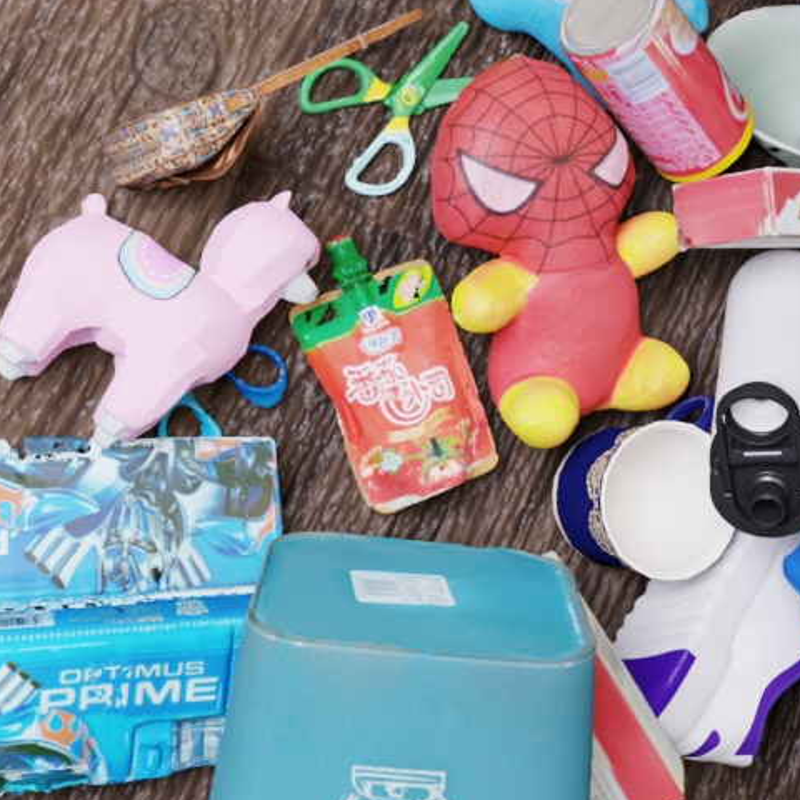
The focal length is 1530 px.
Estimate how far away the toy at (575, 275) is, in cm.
86.9
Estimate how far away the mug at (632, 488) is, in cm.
88.1
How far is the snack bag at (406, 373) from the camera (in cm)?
85.6
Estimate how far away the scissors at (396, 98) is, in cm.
88.9
